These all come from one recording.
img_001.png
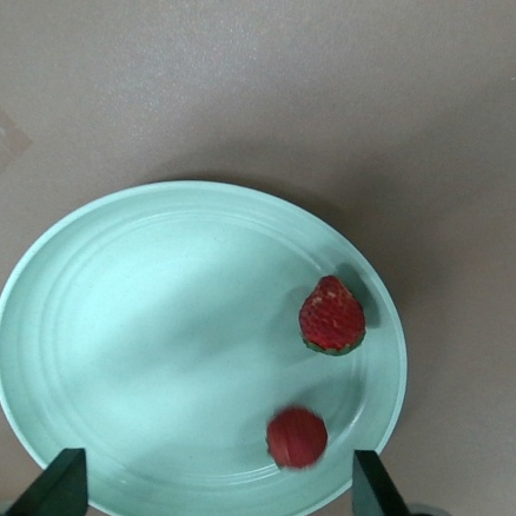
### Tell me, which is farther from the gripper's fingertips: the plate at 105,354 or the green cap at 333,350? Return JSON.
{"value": "plate"}

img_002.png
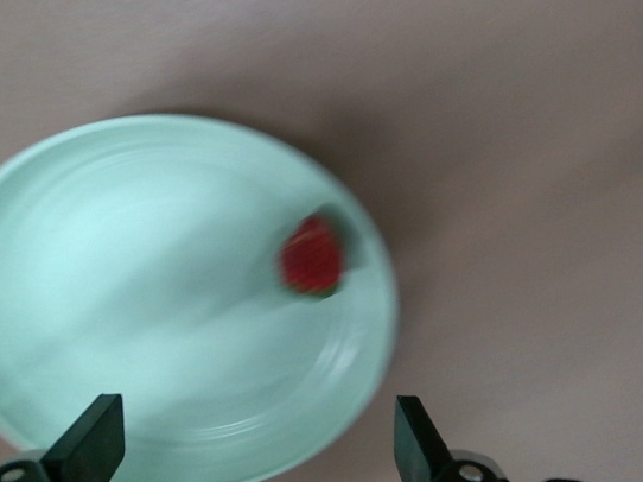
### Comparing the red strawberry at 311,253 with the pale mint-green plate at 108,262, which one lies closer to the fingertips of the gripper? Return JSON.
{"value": "red strawberry"}

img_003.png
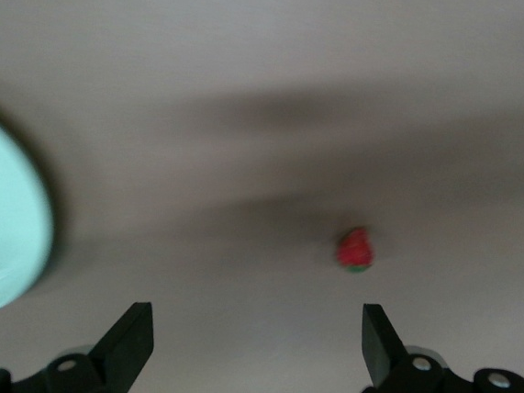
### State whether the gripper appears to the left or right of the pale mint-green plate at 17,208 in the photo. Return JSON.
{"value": "right"}

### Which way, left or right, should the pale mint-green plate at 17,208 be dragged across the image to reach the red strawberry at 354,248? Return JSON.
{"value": "right"}

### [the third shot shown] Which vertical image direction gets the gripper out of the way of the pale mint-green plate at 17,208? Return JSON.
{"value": "down"}

